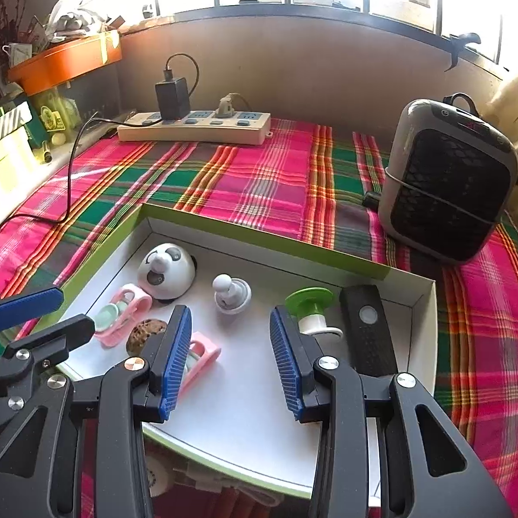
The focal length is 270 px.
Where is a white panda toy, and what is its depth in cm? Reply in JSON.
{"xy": [166, 271], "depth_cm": 18.4}
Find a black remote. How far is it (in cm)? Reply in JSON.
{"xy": [368, 329], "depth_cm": 13.8}
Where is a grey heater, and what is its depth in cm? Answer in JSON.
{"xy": [446, 181], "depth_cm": 14.7}
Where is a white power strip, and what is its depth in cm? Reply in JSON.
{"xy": [196, 126], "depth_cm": 35.9}
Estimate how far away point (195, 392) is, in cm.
14.2
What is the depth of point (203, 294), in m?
0.191
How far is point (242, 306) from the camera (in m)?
0.168
